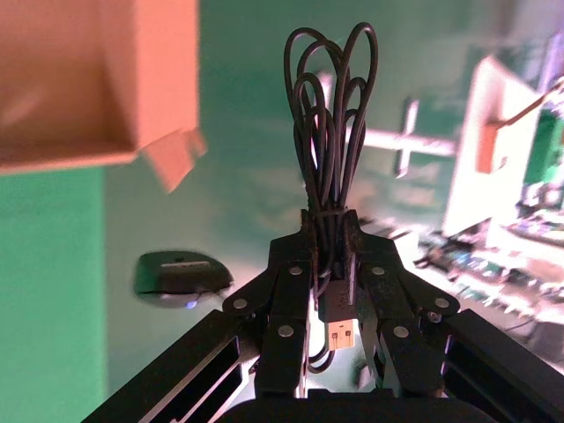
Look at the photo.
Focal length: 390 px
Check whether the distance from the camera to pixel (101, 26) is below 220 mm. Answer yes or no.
No
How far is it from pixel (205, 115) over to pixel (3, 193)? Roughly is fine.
About 187 mm
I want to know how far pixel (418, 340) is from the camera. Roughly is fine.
About 84 mm
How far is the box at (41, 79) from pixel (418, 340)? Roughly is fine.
About 323 mm
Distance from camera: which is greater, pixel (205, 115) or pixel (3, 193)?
Pixel (205, 115)
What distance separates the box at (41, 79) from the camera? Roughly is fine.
About 295 mm
